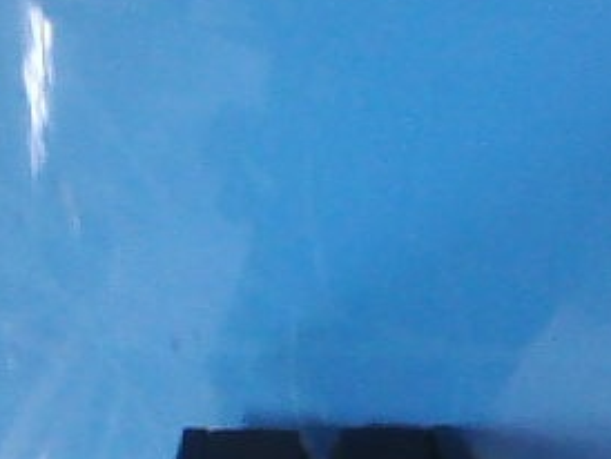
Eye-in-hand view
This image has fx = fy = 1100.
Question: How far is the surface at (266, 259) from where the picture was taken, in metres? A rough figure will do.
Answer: Roughly 0.11 metres.

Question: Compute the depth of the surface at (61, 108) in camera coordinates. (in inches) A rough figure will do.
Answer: It's 4 inches away.

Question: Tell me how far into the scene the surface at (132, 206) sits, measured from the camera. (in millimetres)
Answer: Looks like 108 millimetres.

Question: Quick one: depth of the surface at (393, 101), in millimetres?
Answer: It's 100 millimetres away.

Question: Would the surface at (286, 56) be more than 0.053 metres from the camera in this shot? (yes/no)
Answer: yes

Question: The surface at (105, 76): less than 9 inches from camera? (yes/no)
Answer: yes

